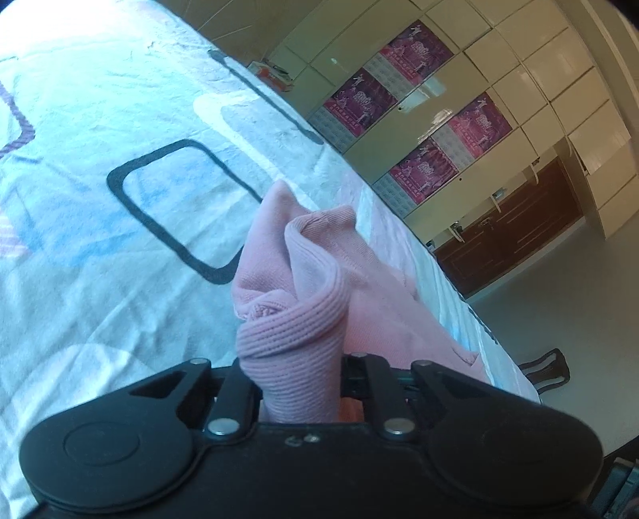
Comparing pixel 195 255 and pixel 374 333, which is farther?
pixel 374 333

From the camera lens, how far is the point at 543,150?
6.015 ft

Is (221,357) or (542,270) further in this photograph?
(542,270)

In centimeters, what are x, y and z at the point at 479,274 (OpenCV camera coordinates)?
(201.1, 4.0, 319.8)

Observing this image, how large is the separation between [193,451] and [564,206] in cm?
386.0

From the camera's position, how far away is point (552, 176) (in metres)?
2.31

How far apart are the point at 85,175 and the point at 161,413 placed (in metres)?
0.15

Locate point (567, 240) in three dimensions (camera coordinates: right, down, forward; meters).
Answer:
(3.073, -0.365, 2.590)

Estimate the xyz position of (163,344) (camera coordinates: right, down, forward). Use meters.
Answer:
(-0.071, 0.035, 0.125)

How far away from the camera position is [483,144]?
1998 mm

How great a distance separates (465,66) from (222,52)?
7.232 feet

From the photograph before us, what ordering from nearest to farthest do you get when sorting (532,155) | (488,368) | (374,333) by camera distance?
(374,333)
(488,368)
(532,155)

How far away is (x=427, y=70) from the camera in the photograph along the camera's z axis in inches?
70.14

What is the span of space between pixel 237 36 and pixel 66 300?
181.8 cm

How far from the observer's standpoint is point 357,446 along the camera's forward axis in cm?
5.4

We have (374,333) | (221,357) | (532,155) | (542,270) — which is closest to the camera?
(221,357)

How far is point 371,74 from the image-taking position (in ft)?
6.26

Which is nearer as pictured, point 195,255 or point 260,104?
point 195,255

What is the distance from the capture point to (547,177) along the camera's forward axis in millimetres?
2343

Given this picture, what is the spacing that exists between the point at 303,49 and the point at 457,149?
1489 millimetres

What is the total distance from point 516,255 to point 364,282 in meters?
3.61

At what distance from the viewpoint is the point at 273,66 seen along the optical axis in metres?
1.90

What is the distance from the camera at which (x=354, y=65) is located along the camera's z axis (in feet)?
6.21
